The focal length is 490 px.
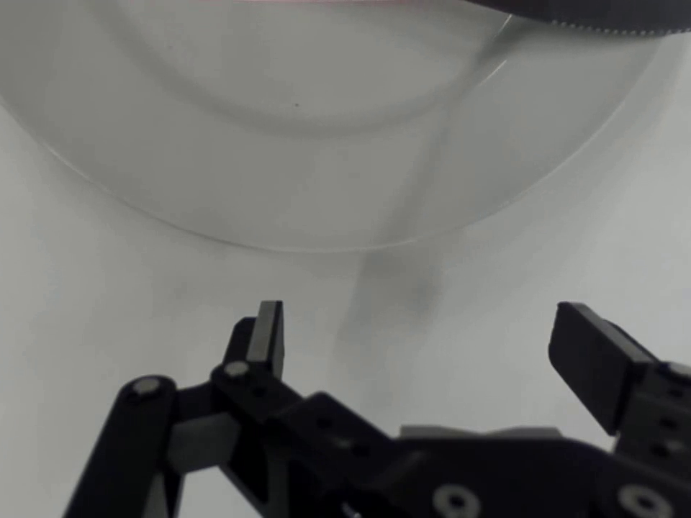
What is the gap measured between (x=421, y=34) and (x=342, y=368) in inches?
5.00

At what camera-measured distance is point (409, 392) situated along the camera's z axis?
19.6cm

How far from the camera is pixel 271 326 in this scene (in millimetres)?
136

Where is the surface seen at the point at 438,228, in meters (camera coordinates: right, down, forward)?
(0.034, -0.011, 0.181)

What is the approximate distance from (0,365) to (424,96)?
18.7cm

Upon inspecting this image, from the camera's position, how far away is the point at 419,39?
177 mm

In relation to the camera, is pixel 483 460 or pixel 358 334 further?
pixel 358 334

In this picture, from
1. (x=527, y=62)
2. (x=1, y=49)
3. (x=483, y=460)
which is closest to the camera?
(x=483, y=460)

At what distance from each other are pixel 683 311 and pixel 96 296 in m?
0.230

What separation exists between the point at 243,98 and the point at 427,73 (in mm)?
67

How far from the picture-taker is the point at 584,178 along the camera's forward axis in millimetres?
197

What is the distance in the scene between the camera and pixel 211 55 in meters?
0.169

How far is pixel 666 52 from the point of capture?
0.196 meters

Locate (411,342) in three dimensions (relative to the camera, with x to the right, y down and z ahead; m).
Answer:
(0.026, 0.033, 0.195)

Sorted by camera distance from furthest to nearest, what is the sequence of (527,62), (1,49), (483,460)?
(527,62) > (1,49) > (483,460)

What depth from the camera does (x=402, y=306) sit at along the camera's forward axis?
19.3 cm

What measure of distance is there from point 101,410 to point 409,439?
0.144 meters

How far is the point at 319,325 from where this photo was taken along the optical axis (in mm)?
190

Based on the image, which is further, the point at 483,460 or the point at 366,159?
the point at 366,159

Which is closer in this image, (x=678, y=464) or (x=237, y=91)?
(x=678, y=464)

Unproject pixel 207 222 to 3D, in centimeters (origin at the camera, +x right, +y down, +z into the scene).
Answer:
(-4.9, -1.3, 17.3)

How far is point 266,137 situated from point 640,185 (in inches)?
5.76

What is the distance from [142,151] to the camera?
0.556 ft
